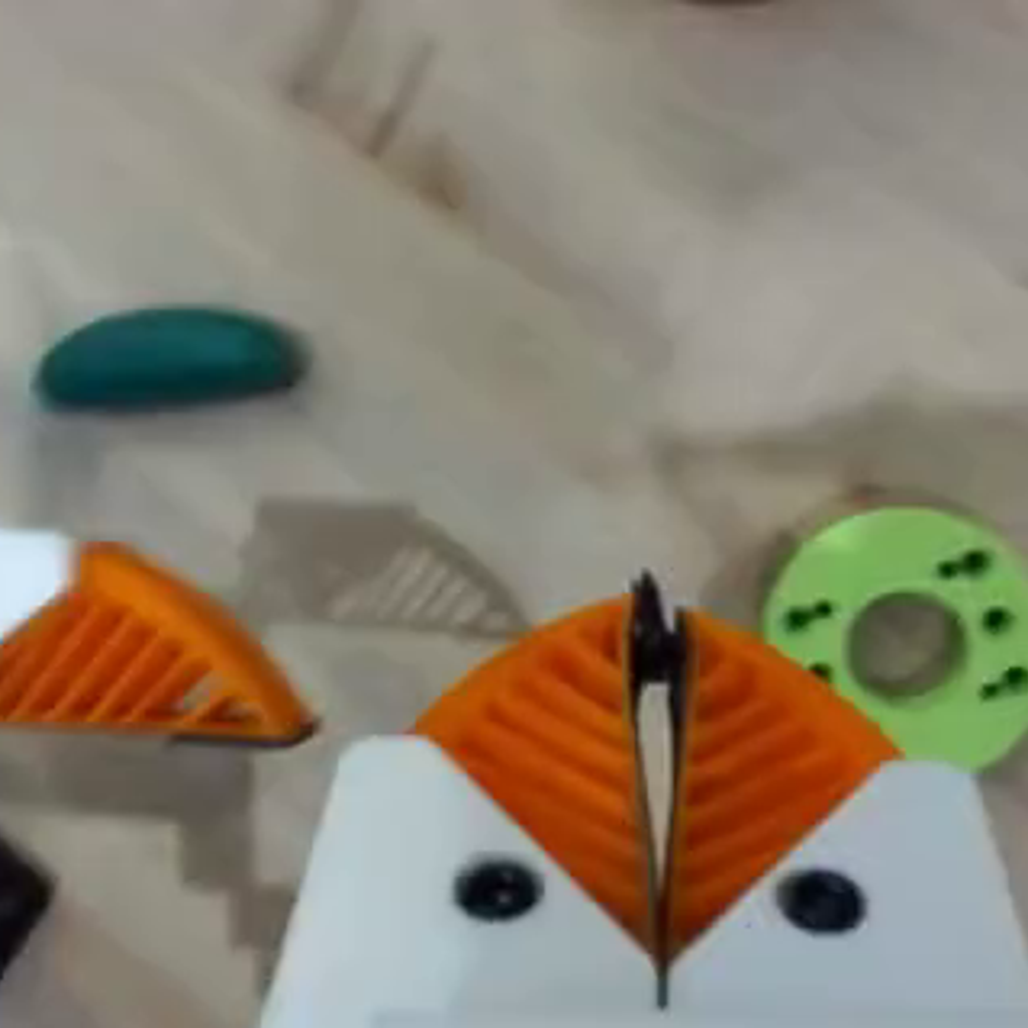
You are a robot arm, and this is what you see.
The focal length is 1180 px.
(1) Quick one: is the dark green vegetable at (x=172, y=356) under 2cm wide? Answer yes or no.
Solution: no
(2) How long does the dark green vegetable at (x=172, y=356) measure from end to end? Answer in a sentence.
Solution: The estimate for the length of the dark green vegetable at (x=172, y=356) is 8.5cm.
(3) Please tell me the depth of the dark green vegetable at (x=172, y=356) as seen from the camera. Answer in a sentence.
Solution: The estimated depth of the dark green vegetable at (x=172, y=356) from the camera is 37.6cm.
